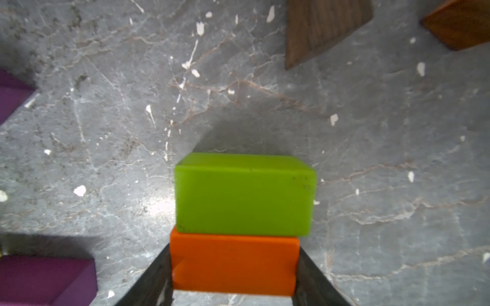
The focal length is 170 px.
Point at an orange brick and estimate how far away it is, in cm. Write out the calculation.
Location: (233, 264)
Opposite edges: (171, 257), (296, 269)
Apparent span = sqrt((296 - 171)^2 + (269 - 257)^2) = 126 px
True span ≈ 5.7 cm
Depth = focal length * true span / apparent span = 170 * 5.7 / 126 = 7.7 cm
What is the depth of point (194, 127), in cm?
9.6
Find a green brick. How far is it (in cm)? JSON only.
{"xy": [244, 193], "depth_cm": 7.2}
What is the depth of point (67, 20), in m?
0.09
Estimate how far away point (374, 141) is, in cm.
9.8
